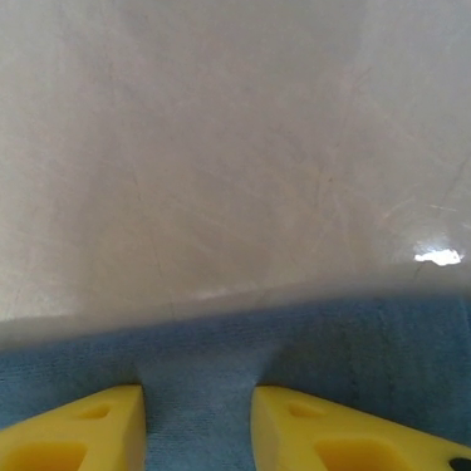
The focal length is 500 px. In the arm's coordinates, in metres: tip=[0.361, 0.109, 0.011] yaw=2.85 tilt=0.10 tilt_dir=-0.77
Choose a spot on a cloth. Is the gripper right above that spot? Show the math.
Cloth: at (445, 367)
Where the gripper would land: (198, 410)
Offset right in the image ≈ 0.041 m
Offset up in the image ≈ 0.016 m
Image right, in the arm's axes = (cos(yaw), sin(yaw)) = (cos(2.85), sin(2.85)) = (-0.958, 0.287)
Image up, in the arm's axes = (-sin(yaw), cos(yaw)) = (-0.287, -0.958)
Move = offset right * image right + offset up * image up = 0.041 * (-0.958, 0.287) + 0.016 * (-0.287, -0.958) = (-0.044, -0.004) m
Goal = tip + move = (0.361, 0.109) + (-0.044, -0.004) = (0.317, 0.105) m
Distance to move = sqrt((-0.044)^2 + (-0.004)^2) = 0.044 m
Lined up (within 0.02 m)? 0.044 >= 0.02, so no
